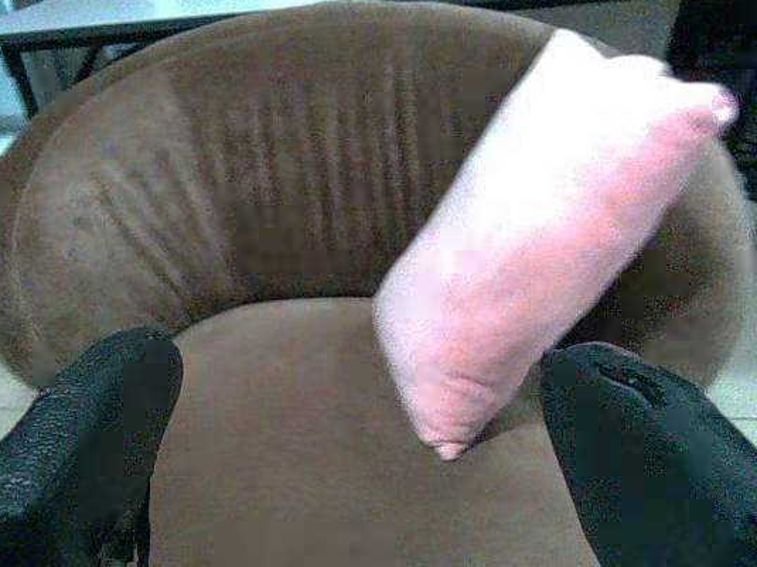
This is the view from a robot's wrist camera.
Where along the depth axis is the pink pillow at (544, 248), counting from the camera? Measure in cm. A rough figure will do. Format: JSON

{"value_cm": 48}

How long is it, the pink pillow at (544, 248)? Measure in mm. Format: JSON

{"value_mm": 379}

